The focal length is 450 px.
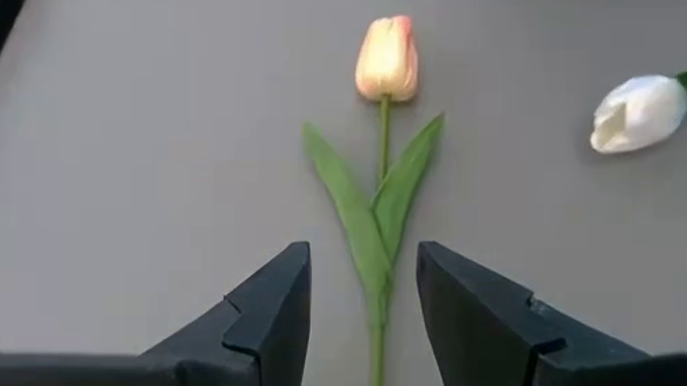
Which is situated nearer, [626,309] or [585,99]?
[626,309]

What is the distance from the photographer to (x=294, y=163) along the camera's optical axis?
22.2 cm

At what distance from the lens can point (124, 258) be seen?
0.204 metres

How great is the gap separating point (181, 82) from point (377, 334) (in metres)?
0.170

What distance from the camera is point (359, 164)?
219 mm

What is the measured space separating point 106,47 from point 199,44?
2.22 inches

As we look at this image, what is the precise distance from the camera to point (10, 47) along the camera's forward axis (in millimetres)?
261

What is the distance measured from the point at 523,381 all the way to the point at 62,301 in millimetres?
205

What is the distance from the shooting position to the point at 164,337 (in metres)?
0.190

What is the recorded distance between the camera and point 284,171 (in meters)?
0.220

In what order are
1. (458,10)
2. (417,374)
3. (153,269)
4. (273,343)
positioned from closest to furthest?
(273,343) → (417,374) → (153,269) → (458,10)

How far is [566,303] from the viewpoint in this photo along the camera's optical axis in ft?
0.626

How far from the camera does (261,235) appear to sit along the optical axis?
0.680 ft

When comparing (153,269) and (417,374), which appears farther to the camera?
(153,269)

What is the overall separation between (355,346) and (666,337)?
4.98 inches

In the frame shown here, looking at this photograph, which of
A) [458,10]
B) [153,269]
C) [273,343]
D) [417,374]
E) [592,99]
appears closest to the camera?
[273,343]

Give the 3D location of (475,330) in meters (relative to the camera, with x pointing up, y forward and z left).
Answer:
(-0.023, 0.076, -0.022)

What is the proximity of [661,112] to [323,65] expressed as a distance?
0.527 feet

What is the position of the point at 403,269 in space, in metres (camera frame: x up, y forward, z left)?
(-0.034, 0.199, -0.026)

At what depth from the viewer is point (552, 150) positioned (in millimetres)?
220

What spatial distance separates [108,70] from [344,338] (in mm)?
199

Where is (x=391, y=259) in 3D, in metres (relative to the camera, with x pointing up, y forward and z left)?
(-0.029, 0.195, -0.020)

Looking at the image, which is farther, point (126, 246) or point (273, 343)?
point (126, 246)
